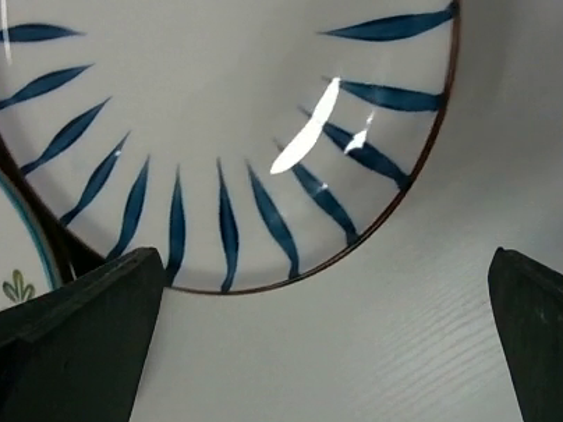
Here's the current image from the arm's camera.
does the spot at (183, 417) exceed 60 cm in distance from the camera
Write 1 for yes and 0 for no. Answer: 0
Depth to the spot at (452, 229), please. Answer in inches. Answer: Approx. 8.8 in
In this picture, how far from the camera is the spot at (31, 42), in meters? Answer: Approx. 0.234 m
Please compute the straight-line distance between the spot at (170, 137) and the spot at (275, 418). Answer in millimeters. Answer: Approx. 154 mm
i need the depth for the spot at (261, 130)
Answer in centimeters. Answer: Approx. 20.6 cm
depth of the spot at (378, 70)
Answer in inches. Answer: Approx. 7.0 in
